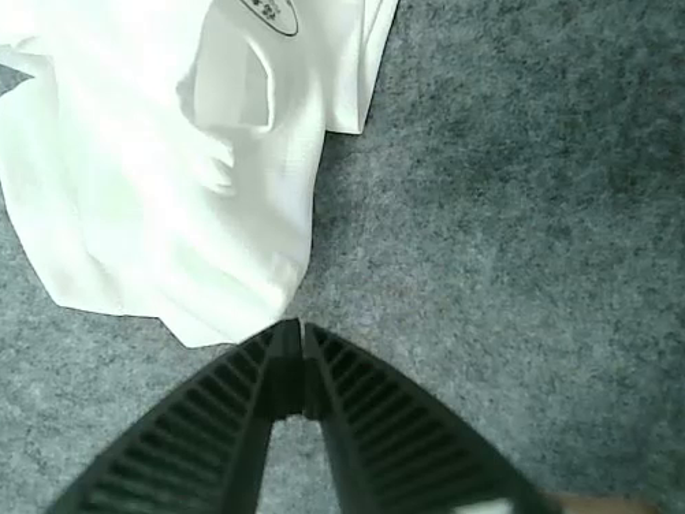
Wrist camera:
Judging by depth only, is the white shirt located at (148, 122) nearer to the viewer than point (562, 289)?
Yes.
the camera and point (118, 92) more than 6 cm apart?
Yes.
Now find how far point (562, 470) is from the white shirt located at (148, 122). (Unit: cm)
They're about 17 cm apart.
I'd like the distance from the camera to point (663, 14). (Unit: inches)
Estimated at 7 in.
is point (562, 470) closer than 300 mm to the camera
Yes.
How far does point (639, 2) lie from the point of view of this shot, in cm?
I'd estimate 18 cm.
